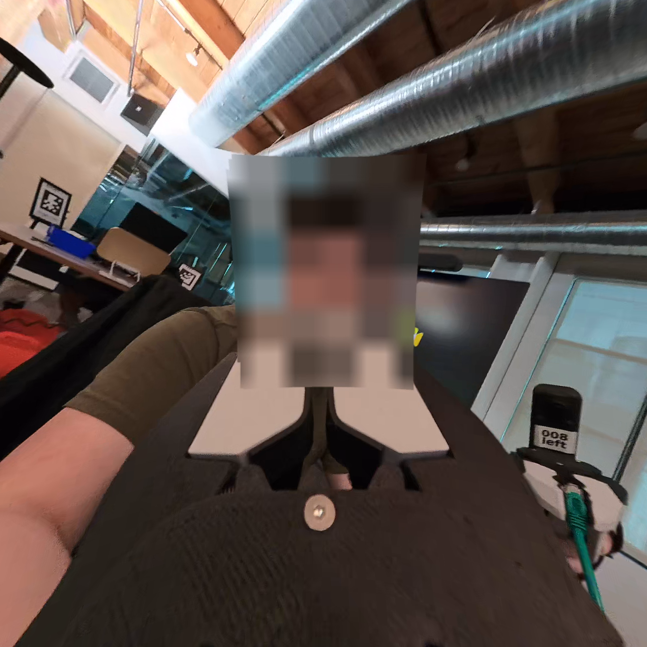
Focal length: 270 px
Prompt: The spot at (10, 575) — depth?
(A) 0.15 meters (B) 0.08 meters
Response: A

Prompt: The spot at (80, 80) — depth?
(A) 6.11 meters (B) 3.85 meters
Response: B

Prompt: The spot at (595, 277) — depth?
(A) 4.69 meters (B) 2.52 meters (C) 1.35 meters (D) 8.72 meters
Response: B

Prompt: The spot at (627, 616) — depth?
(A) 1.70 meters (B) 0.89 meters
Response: A

